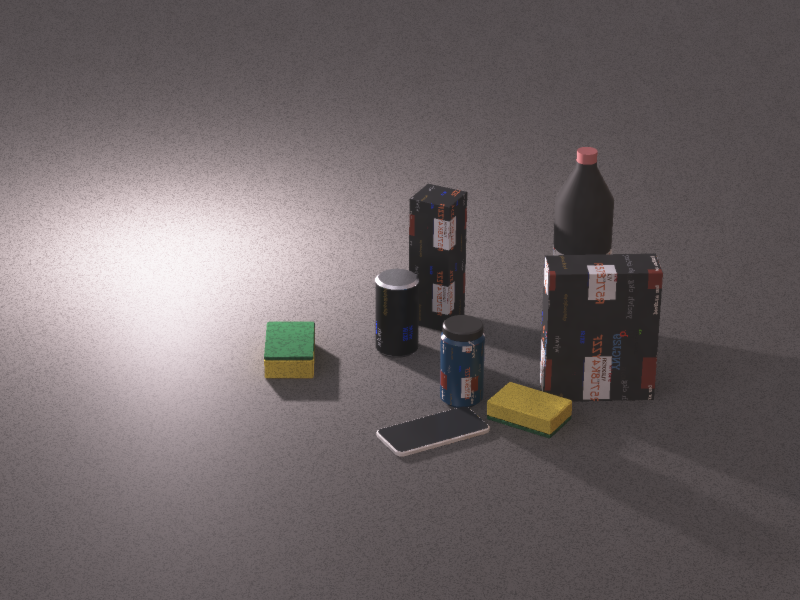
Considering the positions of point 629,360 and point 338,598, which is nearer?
point 338,598

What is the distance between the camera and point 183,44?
4377 mm

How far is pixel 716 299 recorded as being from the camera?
3.367 m

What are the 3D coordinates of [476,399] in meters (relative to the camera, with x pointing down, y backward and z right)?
(0.144, -3.052, 0.111)

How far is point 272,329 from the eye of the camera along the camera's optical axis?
3.187 m

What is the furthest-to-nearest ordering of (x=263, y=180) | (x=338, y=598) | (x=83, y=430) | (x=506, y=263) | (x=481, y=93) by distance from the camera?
(x=481, y=93), (x=263, y=180), (x=506, y=263), (x=83, y=430), (x=338, y=598)

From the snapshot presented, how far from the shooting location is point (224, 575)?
2678 mm

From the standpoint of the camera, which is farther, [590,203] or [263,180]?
[263,180]

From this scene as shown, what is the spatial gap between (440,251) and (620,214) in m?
0.555

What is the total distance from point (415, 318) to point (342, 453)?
31.3 centimetres

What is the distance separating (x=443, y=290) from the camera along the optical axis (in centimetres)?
323.1

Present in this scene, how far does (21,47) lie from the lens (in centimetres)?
435.5

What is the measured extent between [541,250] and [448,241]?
37.0cm

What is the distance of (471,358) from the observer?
3.014 meters

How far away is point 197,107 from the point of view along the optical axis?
13.356 feet

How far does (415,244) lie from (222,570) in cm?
72.8

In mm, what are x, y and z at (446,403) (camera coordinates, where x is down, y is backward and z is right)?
(151, -3058, 68)
